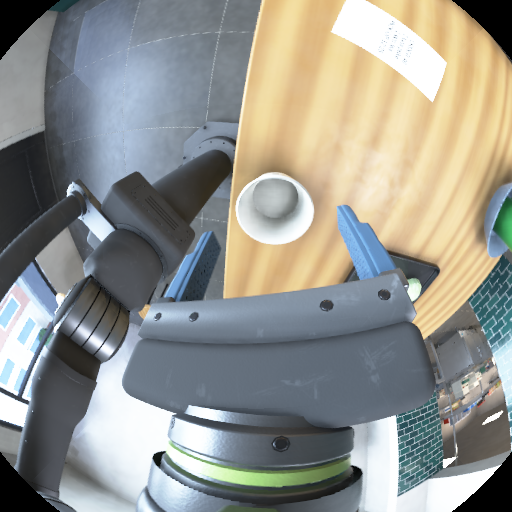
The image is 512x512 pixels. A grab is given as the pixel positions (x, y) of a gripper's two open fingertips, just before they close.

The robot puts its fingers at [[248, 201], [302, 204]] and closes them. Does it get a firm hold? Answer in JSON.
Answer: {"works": false, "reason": "too_narrow"}

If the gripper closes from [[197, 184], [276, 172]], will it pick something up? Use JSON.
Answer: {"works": false, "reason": "finger_hits_object"}

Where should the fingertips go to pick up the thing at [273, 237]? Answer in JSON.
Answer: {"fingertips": [[234, 196], [316, 199]]}

